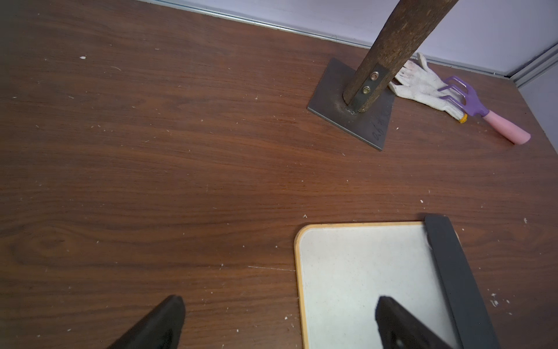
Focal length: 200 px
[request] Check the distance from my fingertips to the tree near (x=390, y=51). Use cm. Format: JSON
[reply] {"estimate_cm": 29.0}
